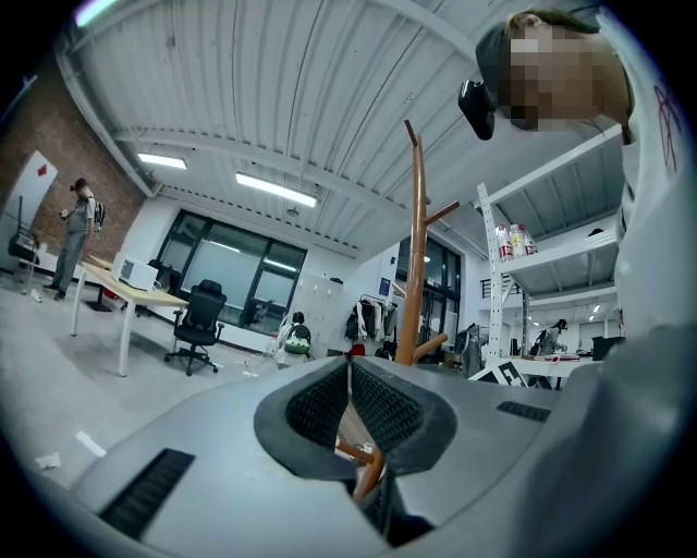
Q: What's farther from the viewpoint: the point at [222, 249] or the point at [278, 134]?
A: the point at [222, 249]
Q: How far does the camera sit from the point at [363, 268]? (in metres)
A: ~4.13 meters
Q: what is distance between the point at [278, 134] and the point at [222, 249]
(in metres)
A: ~3.02 meters
